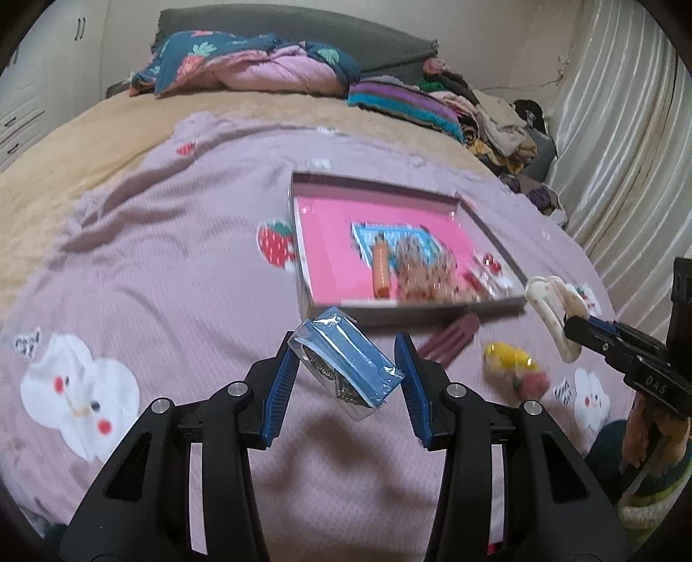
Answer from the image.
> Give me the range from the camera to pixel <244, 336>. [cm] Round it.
Approx. 20 cm.
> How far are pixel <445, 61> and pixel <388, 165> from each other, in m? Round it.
Approx. 1.96 m.
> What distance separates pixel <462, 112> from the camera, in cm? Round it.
Approx. 136 cm.
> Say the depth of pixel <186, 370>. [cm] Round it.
Approx. 16 cm.
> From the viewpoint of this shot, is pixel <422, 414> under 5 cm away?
Nope.
